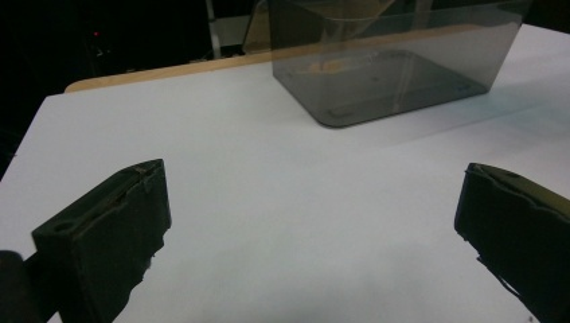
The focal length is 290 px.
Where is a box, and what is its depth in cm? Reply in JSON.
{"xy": [377, 58], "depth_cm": 25.0}
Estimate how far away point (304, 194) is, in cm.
21.6
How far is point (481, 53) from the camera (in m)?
0.29
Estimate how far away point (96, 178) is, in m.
0.23
